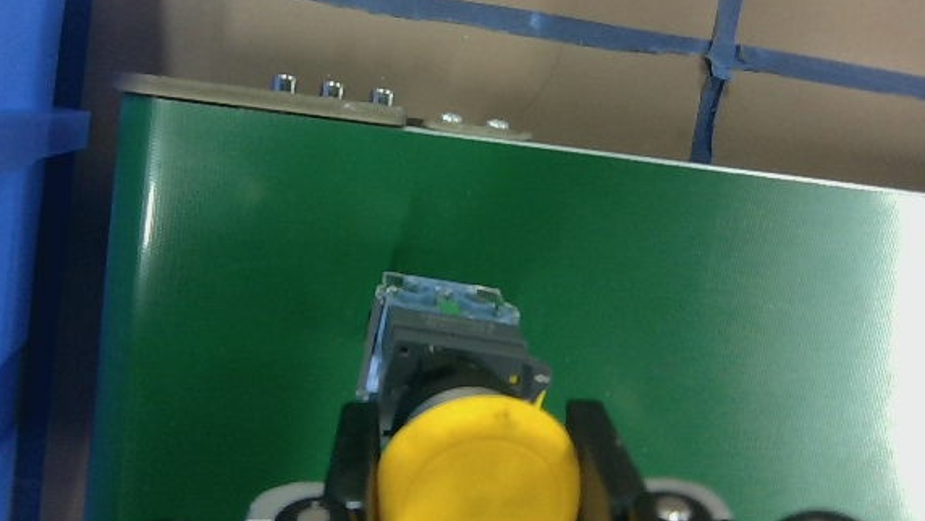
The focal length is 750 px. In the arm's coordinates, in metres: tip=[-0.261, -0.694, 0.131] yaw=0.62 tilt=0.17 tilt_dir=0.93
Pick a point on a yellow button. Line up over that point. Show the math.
Yellow button: at (477, 484)
Going straight down, the gripper lands at: (470, 449)
Error right in the picture ≈ -0.006 m
Error up in the picture ≈ 0.008 m (as if seen from straight overhead; perspective puts the point's pixel below the landing spot)
Picture right, in the arm's axes = (cos(yaw), sin(yaw)) = (cos(0.62), sin(0.62)) = (0.814, 0.581)
Picture up, in the arm's axes = (-sin(yaw), cos(yaw)) = (-0.581, 0.814)
Move = error right · picture right + error up · picture up = -0.006 · (0.814, 0.581) + 0.008 · (-0.581, 0.814) = (-0.010, 0.003) m
New position = tip + move = (-0.261, -0.694) + (-0.010, 0.003) = (-0.271, -0.691) m
Distance to move = √((-0.010)² + 0.003²) = 0.010 m
Lined up before moving (within 0.02 m)? 0.010 < 0.02, so yes
